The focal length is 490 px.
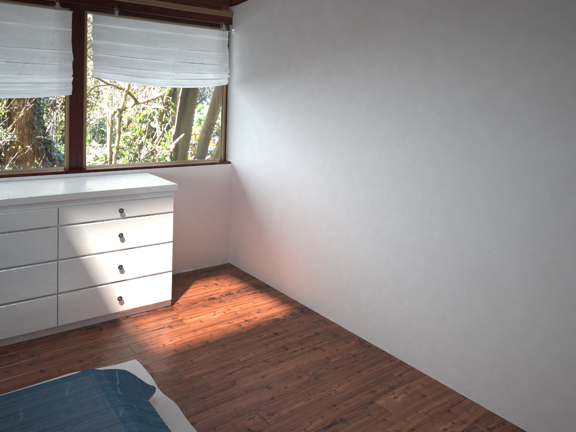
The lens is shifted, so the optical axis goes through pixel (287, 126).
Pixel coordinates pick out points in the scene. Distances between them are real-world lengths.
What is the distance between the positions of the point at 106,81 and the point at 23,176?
90cm

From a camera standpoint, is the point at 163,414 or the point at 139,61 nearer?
the point at 163,414

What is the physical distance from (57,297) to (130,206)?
680 mm

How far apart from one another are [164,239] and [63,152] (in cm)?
103

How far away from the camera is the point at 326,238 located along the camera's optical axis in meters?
3.40

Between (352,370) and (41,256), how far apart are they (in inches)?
76.5

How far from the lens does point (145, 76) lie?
12.7ft

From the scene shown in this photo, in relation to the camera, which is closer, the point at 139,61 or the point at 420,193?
the point at 420,193

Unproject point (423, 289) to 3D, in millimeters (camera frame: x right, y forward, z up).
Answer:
(761, 2749, -910)

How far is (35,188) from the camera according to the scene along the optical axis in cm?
313

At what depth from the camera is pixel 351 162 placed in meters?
3.19

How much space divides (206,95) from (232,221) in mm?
1149

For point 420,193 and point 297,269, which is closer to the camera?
point 420,193

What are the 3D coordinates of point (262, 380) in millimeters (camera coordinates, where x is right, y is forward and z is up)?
(-134, 2628, -1358)

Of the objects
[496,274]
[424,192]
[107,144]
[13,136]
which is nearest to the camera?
[496,274]

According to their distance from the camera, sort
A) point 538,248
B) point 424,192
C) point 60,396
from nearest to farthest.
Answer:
point 60,396, point 538,248, point 424,192

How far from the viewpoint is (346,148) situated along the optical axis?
3.23 m

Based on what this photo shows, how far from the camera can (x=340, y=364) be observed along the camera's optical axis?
2.81m

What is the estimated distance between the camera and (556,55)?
2170 mm

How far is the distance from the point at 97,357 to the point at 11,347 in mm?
531

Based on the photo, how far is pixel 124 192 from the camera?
3218 mm

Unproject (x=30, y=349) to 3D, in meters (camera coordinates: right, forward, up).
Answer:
(-1.50, 2.86, -1.29)

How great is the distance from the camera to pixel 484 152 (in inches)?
96.5
